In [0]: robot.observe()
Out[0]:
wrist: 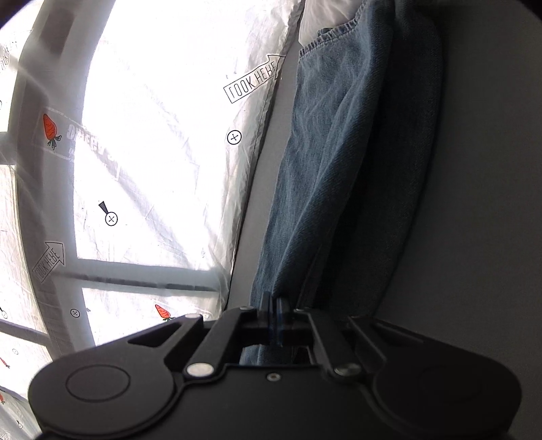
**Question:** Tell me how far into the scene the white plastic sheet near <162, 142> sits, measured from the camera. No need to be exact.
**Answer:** 16 in

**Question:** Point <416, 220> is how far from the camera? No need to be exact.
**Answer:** 6 in

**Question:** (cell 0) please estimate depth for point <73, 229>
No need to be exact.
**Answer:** 15 in

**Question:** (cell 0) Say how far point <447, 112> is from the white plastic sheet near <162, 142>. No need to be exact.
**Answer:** 17 in

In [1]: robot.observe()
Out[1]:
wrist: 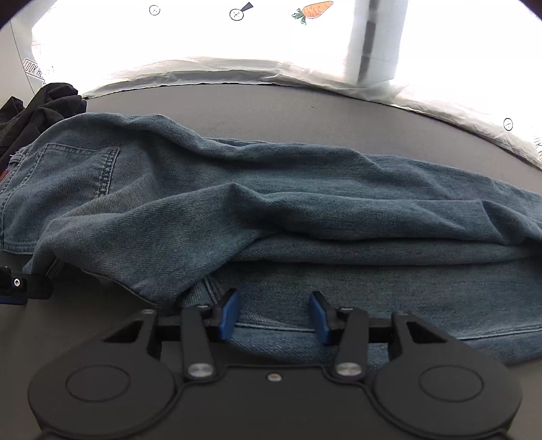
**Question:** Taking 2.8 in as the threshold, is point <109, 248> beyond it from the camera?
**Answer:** yes

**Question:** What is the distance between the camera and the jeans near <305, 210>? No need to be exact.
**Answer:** 7 in

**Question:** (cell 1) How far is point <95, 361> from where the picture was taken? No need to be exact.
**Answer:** 2 in

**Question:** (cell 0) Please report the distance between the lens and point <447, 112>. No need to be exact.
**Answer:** 5 in

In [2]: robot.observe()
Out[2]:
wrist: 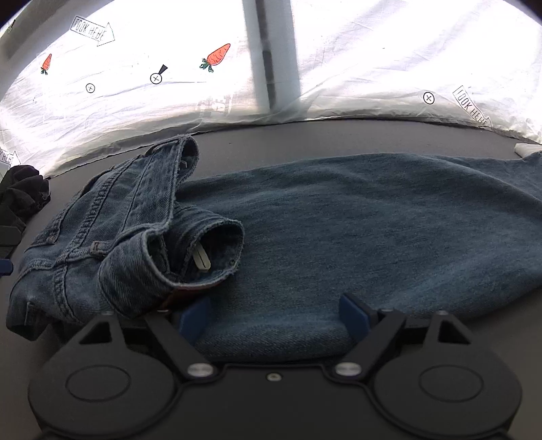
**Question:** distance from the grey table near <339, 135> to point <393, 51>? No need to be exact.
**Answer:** 9 in

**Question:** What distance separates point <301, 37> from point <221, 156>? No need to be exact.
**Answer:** 10 in

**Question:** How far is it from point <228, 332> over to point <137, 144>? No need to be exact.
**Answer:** 21 in

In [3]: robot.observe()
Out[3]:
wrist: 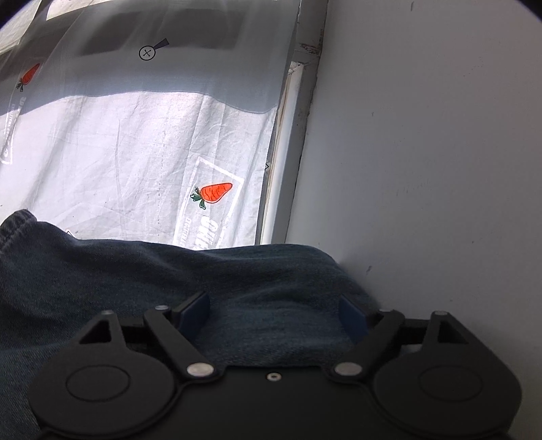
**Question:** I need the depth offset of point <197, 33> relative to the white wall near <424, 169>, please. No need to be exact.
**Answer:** 5 in

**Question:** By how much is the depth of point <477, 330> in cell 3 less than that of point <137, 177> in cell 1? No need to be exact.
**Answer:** 4 in

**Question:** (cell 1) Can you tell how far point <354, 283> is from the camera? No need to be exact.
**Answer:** 7 in

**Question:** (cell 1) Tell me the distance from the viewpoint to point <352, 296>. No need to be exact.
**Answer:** 7 in

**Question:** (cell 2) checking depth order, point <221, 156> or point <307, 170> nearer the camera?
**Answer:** point <307, 170>

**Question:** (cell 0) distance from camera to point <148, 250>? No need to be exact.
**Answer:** 19 in

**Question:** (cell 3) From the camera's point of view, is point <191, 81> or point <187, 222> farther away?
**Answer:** point <187, 222>

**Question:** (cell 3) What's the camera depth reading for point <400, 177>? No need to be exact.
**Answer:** 7 in

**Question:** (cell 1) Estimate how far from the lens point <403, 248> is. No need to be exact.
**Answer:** 7 in

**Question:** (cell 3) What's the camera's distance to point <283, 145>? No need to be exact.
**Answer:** 15 in

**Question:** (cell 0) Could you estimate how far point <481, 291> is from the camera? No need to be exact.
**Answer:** 4 in

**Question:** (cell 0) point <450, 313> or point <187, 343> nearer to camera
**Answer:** point <187, 343>

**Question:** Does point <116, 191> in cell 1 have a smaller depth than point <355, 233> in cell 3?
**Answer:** yes

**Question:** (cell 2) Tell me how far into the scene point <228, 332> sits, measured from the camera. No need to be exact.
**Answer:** 5 in

